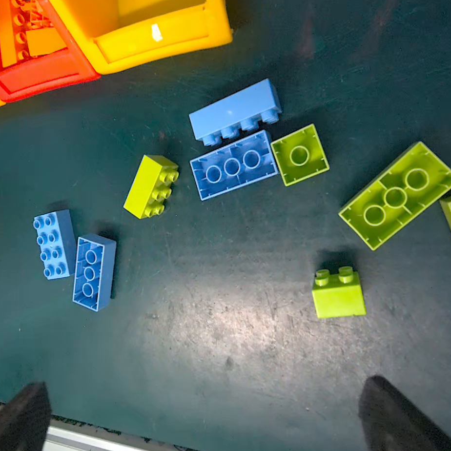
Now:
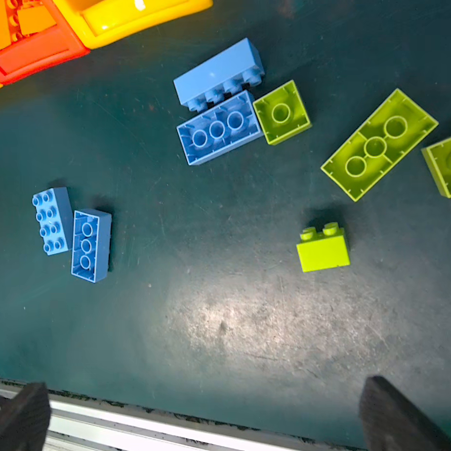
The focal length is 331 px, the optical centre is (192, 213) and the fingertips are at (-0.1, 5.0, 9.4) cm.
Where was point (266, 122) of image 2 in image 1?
[283, 163]
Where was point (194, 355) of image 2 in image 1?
[199, 388]
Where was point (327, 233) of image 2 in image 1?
[344, 280]
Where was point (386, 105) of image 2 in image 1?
[408, 156]
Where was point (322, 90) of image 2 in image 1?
[341, 133]
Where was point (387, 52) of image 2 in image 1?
[408, 101]
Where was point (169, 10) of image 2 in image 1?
[187, 44]
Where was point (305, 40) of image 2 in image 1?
[325, 82]
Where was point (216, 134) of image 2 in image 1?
[231, 171]
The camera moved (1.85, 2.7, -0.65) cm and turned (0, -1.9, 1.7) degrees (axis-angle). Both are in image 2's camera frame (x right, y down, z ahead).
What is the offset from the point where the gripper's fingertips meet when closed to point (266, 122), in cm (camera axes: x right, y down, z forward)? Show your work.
Match in image 1: (283, 163)
Lens distortion: small, but non-square pixels can throw off triangulation
Estimated depth ≈ 24.7 cm
Right of the camera ≈ 5.5 cm
Down from the camera ≈ -6.3 cm
Offset = (right, down, depth) - fingertips = (5.5, -6.3, 24.7) - (-0.1, 5.0, 9.4) = (5.6, -11.3, 15.3) cm
Is that point where the fingertips would close? no
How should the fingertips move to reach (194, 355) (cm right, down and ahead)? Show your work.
Match in image 1: (199, 388)
Lens distortion: small
Corrected for the turn = (199, 388) rotated by (0, 1.9, -1.7) degrees = (215, 388)
Disparity in y = 388 - 355 = 33 px
Pixels from centre = 388 - 213 = 175 px
Depth = (focal length × move down - pixels from centre × move ahead) / disparity = (331 × 2.7 - 175 × (-0.65)) / 33 = (893.7 - (-113.75)) / 33 = 1007.45 / 33 = 30.5 cm
Right of the camera ≈ 0.3 cm
Down from the camera ≈ 12.3 cm
Offset = (right, down, depth) - fingertips = (0.3, 12.3, 30.5) - (-0.1, 5.0, 9.4) = (0.4, 7.3, 21.1) cm
Is that point where the fingertips would close? no
